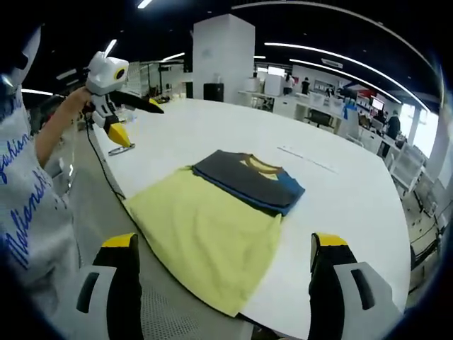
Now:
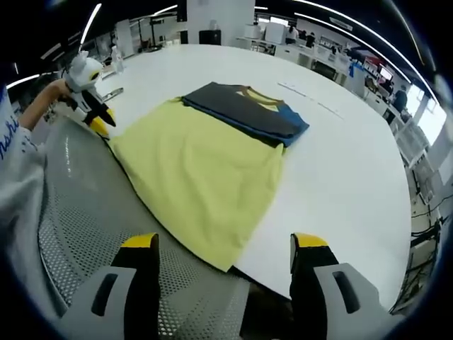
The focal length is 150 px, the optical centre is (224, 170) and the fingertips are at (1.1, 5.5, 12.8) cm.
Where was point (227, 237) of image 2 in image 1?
[234, 292]
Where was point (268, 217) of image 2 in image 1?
[268, 276]
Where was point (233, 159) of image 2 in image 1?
[238, 229]
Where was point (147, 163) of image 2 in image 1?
[164, 230]
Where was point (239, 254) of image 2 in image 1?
[245, 305]
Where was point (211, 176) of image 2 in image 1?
[221, 244]
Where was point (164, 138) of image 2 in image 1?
[178, 208]
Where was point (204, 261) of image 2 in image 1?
[214, 309]
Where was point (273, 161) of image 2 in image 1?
[272, 230]
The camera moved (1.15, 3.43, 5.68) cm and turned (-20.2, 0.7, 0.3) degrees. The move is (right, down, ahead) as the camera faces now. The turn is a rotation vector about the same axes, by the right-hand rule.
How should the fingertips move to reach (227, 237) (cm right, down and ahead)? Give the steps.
Match in image 1: (234, 292)
Lens distortion: too large to triangulate
Estimated depth ≈ 18.7 cm
Right of the camera ≈ 0.4 cm
Down from the camera ≈ 9.1 cm
Offset = (right, down, depth) − fingertips = (0.4, 9.1, 18.7) − (1.1, 5.5, 12.8) = (-0.7, 3.6, 5.9) cm
Between the fingers? no
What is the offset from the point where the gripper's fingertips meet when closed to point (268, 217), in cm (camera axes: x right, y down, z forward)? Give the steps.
Match in image 1: (268, 276)
Lens distortion: too large to triangulate
Estimated depth ≈ 20.7 cm
Right of the camera ≈ 6.6 cm
Down from the camera ≈ 7.0 cm
Offset = (right, down, depth) − fingertips = (6.6, 7.0, 20.7) − (1.1, 5.5, 12.8) = (5.5, 1.5, 7.9) cm
Between the fingers? no
